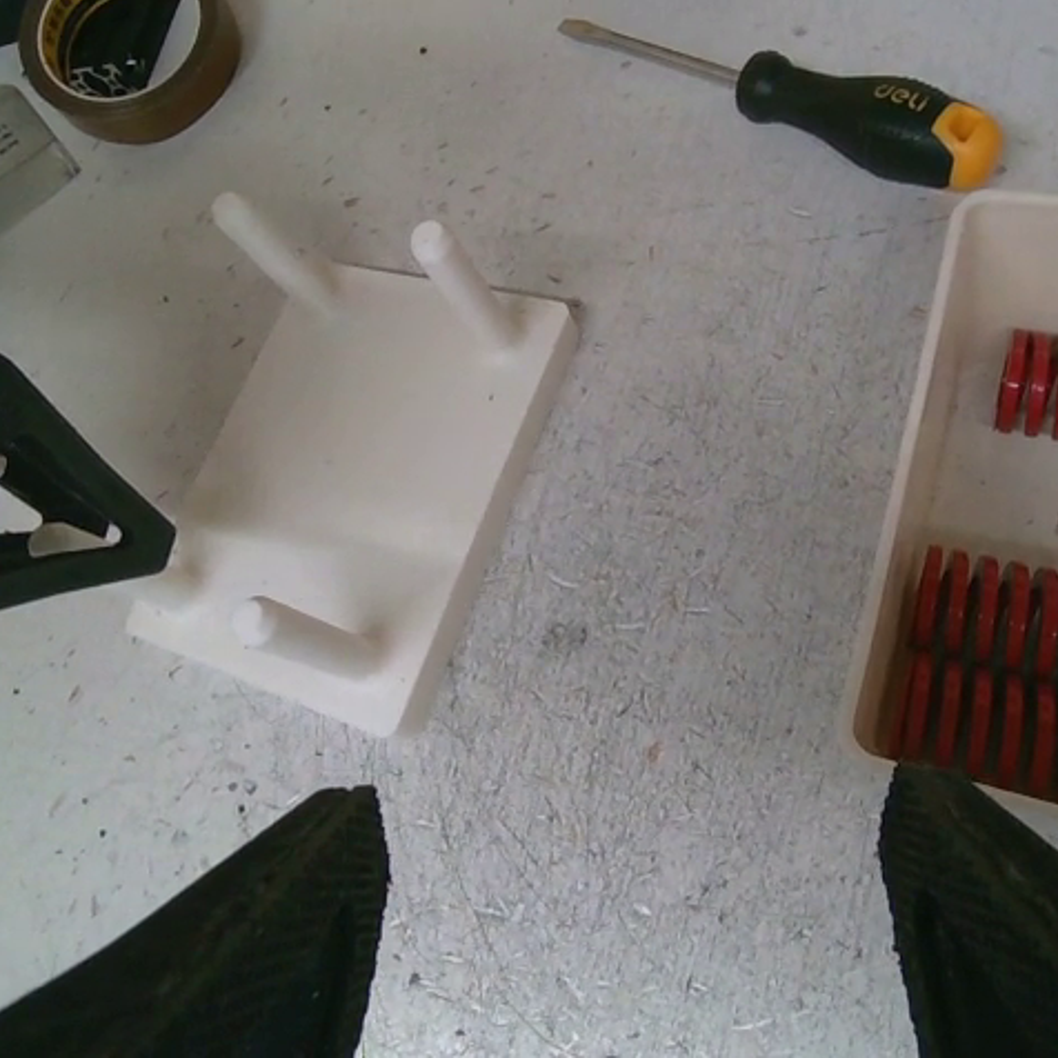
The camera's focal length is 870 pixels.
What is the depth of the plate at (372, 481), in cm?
32.8
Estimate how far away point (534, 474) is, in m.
0.294
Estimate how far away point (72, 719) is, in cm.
30.6
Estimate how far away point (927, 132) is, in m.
0.274
